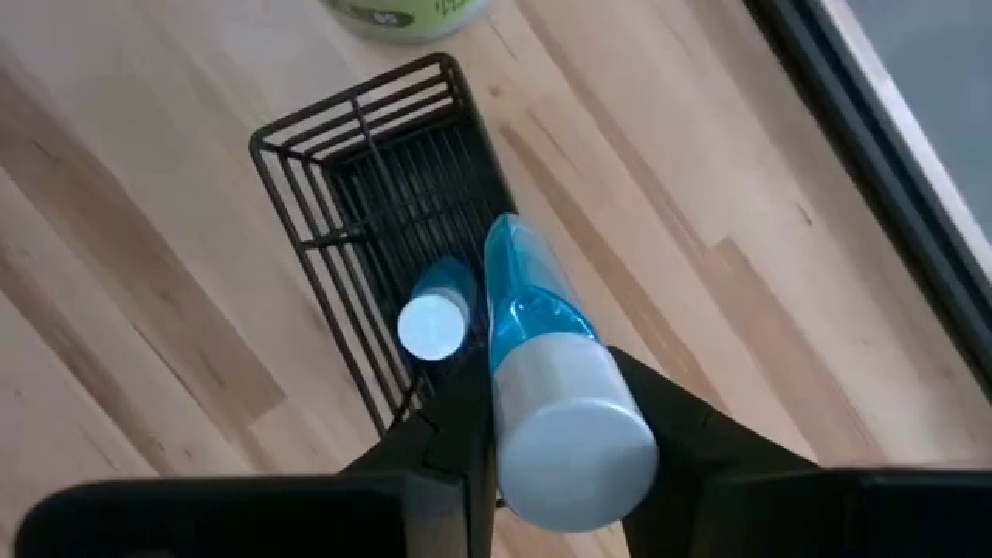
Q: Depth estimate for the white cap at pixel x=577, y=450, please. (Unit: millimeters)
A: ~68 millimetres
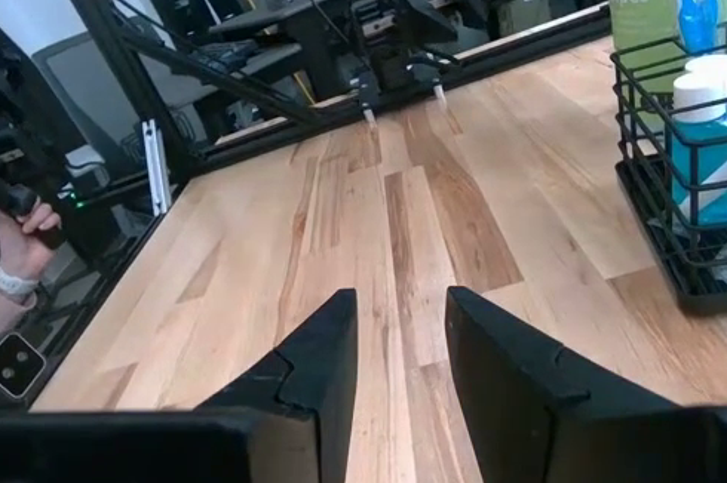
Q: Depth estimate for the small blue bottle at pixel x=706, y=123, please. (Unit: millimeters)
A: ~246 millimetres
